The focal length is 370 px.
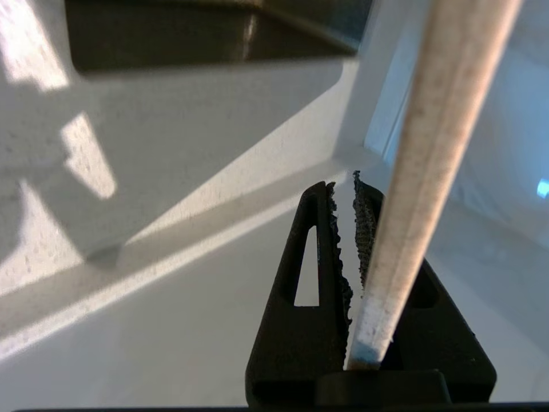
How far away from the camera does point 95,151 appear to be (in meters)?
0.29

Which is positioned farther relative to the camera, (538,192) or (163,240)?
(538,192)

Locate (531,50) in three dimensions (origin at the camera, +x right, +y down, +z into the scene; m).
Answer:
(0.341, -0.207, 0.454)

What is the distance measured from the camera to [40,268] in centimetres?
31.3

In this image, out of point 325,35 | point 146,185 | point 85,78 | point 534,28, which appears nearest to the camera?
point 85,78

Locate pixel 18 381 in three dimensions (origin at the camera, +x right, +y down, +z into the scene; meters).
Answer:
(-0.189, 0.130, 0.286)

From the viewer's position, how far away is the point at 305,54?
525 mm

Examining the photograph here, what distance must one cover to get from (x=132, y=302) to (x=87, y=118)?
172 millimetres

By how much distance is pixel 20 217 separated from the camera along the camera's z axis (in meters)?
0.28

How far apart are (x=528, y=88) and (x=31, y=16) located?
55.0 cm

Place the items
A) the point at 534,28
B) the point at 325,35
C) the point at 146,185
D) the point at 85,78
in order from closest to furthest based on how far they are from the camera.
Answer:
the point at 85,78
the point at 146,185
the point at 534,28
the point at 325,35

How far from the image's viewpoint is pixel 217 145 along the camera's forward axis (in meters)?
0.39

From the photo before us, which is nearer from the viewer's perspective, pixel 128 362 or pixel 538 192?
pixel 128 362

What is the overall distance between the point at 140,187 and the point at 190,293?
11.5 cm

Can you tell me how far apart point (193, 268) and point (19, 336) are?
15.3cm

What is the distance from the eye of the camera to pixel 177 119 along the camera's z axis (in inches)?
13.04

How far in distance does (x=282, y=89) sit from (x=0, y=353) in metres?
0.35

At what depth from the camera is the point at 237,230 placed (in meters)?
0.45

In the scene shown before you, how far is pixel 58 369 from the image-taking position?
297 mm

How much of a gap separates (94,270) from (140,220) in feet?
0.20

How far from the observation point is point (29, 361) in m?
0.30

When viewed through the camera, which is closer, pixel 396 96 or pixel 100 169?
pixel 100 169

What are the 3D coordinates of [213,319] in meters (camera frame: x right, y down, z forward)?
(-0.057, 0.106, 0.348)
